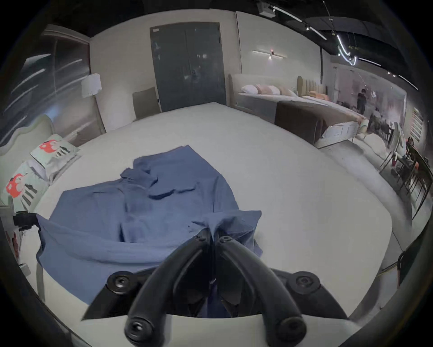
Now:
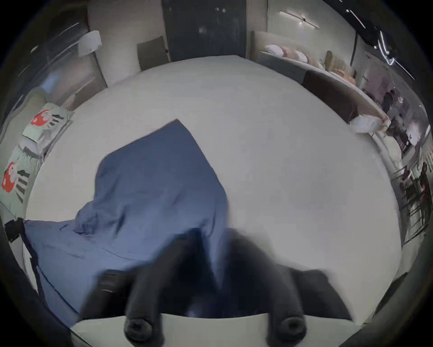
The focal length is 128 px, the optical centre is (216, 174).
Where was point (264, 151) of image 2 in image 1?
[220, 164]
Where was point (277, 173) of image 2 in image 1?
[227, 172]
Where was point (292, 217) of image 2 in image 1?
[236, 191]
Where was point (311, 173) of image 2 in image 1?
[251, 169]
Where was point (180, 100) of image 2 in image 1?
[171, 143]
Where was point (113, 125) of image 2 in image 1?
[125, 159]
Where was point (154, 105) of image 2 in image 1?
[154, 146]
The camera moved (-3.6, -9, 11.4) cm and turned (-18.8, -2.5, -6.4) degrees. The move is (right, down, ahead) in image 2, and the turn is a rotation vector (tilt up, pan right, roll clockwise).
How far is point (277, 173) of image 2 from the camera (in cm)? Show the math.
Match in image 1: (227, 172)
Lens distortion: too large to triangulate
Estimated depth ≈ 15.2 cm
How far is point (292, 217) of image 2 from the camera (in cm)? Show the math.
Match in image 1: (236, 191)
Lens distortion: too large to triangulate
Estimated depth ≈ 12.2 cm
